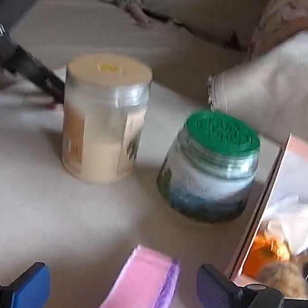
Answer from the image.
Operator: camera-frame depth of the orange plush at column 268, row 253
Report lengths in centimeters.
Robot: 24.0 centimeters.
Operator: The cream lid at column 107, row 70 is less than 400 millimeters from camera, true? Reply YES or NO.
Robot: YES.
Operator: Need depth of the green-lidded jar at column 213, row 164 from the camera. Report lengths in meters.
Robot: Roughly 0.260 meters from the viewpoint.
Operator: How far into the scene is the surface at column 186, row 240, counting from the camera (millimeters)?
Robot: It's about 282 millimeters away.
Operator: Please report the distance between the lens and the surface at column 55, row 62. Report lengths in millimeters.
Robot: 665 millimeters.
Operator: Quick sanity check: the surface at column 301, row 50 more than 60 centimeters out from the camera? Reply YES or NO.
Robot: NO.
